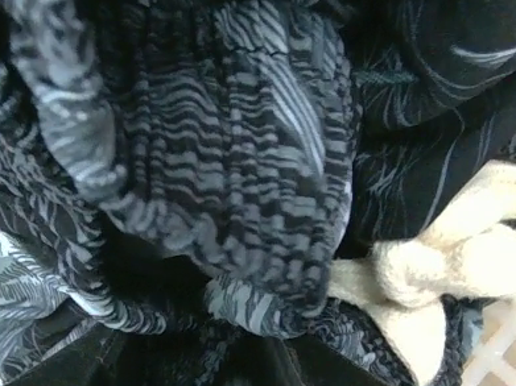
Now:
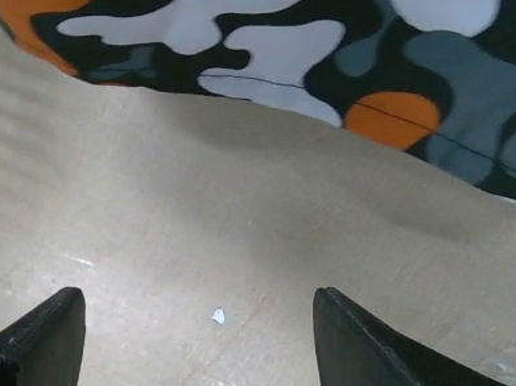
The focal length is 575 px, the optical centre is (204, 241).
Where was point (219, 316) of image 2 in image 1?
out of view
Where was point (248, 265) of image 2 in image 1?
out of view
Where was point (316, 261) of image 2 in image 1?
out of view
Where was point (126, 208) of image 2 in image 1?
out of view
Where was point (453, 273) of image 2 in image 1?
out of view
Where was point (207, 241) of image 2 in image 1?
out of view
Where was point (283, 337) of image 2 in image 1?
out of view
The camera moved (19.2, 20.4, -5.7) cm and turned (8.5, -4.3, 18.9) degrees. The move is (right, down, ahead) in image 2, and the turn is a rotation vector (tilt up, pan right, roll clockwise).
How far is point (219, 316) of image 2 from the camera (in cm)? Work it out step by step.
Same point in image 1: out of view, so can't triangulate
Depth ≈ 23.6 cm
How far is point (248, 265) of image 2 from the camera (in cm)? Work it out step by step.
Same point in image 1: out of view, so can't triangulate
Depth ≈ 23.2 cm
